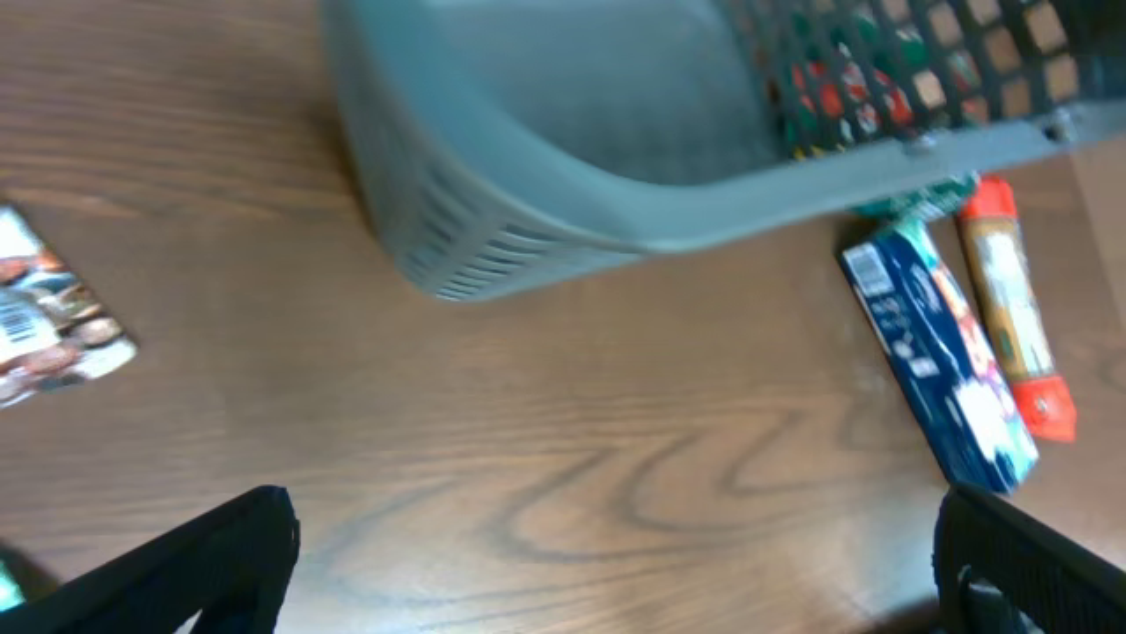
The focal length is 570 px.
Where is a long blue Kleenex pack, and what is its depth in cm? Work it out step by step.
Position in the image: (912, 300)
Endpoints: (878, 232), (1007, 490)
Span in the image = √((1007 − 878)² + (490 − 232)²) = 288 px
Real span ≈ 26.3 cm
Depth = focal length × real span ÷ span in the image = 570 × 26.3 ÷ 288 = 52.1 cm
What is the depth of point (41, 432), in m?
0.292
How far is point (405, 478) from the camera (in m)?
0.361
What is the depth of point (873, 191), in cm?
17.0
